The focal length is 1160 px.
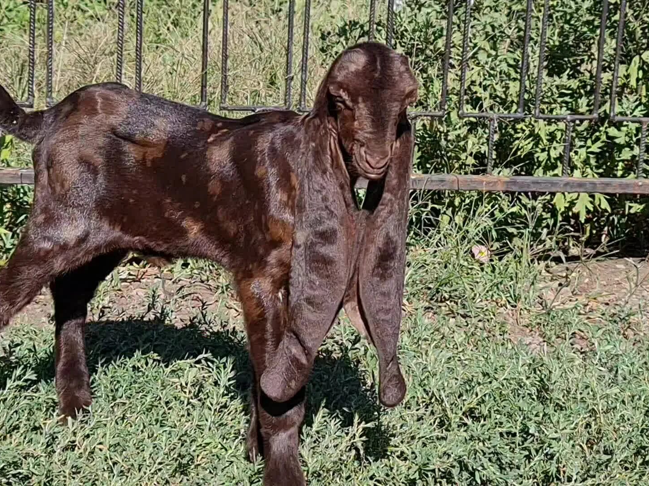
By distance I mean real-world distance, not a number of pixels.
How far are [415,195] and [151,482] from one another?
120 inches

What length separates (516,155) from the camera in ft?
22.5

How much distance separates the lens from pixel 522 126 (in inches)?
268

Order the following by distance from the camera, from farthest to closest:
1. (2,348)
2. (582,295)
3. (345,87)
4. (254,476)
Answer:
(582,295), (2,348), (254,476), (345,87)

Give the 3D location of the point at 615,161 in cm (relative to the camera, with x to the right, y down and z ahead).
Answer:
(170, -47, 675)

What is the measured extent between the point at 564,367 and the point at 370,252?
150cm

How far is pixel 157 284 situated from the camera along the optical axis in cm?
647

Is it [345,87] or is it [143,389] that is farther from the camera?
[143,389]

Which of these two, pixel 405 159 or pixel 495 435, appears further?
pixel 495 435

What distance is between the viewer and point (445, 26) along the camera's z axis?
6981 mm

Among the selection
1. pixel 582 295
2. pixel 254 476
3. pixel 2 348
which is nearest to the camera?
pixel 254 476

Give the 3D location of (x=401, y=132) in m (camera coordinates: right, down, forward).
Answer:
(0.25, -0.36, 3.73)

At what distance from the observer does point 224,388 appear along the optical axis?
16.2ft

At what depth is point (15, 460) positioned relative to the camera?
13.5 feet

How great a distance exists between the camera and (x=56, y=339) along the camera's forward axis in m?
4.92

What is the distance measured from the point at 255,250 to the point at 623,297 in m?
3.05

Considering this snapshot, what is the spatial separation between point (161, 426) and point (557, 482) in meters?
1.56

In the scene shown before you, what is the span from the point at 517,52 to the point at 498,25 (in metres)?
0.20

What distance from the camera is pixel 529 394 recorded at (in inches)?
189

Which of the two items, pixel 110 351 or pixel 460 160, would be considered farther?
pixel 460 160

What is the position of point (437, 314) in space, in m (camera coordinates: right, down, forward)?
(0.60, 0.38, 6.19)

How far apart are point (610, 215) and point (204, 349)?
2.86 m

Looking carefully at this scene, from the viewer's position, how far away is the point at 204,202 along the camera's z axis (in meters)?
4.28
